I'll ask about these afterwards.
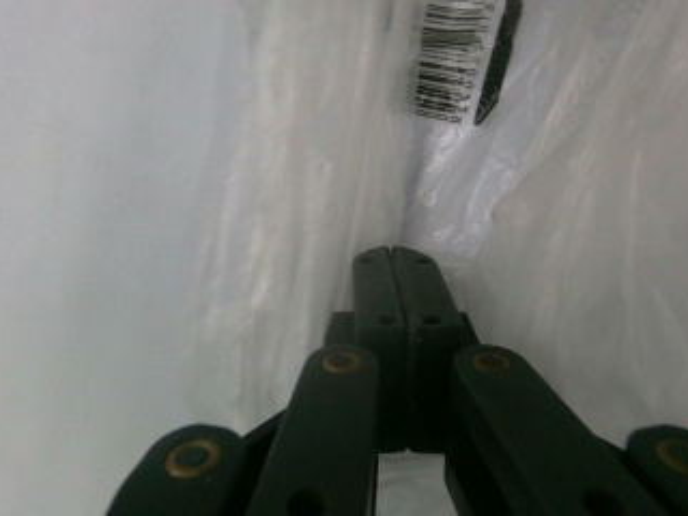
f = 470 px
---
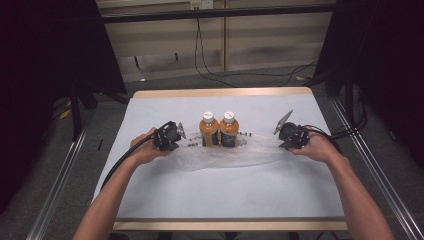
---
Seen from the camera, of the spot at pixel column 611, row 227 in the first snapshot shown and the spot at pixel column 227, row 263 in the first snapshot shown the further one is the spot at pixel column 227, row 263 in the first snapshot shown.
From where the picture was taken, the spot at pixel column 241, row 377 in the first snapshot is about 118 mm away.
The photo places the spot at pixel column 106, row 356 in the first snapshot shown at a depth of 137 mm.
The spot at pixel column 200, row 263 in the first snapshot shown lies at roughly 116 mm from the camera.
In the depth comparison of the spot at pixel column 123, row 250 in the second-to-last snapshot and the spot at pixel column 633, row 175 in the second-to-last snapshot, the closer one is the spot at pixel column 633, row 175 in the second-to-last snapshot.
